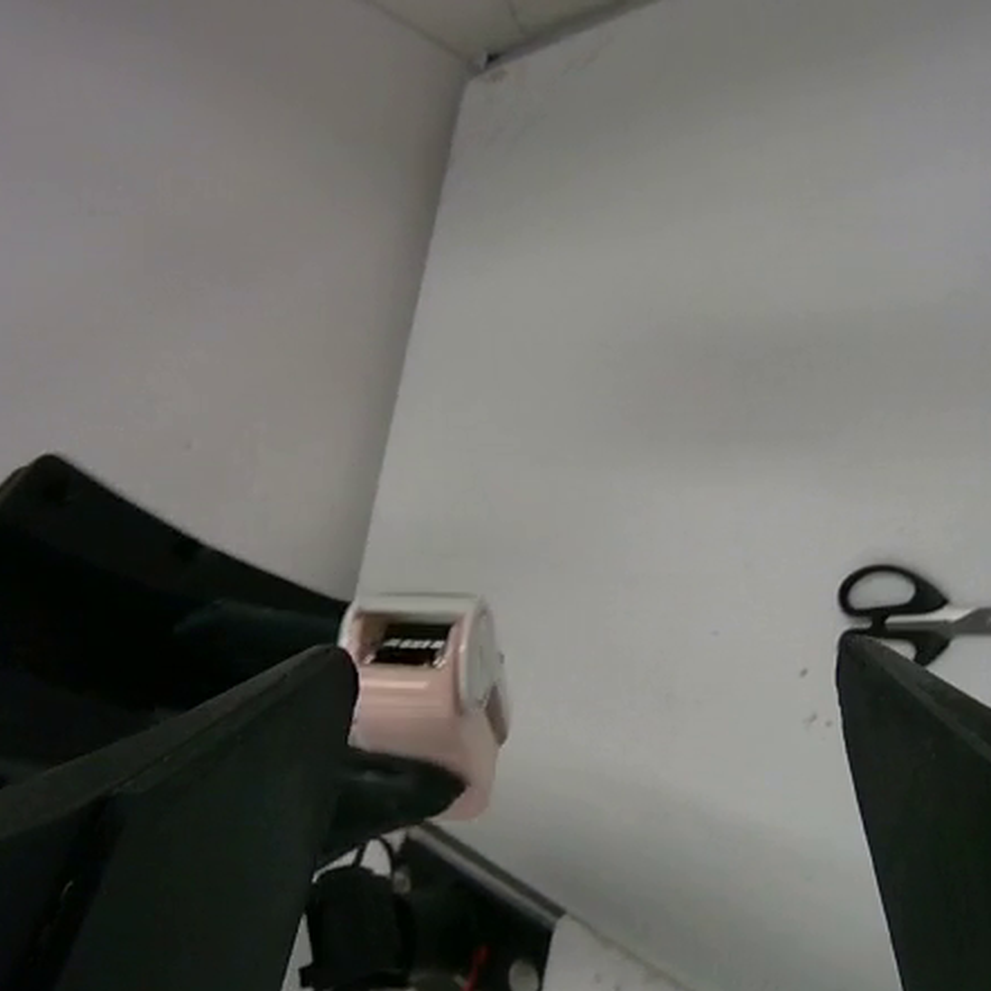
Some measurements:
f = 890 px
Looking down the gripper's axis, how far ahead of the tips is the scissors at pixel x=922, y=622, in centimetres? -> 18.7
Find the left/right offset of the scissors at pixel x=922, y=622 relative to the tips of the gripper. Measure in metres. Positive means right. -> 0.163
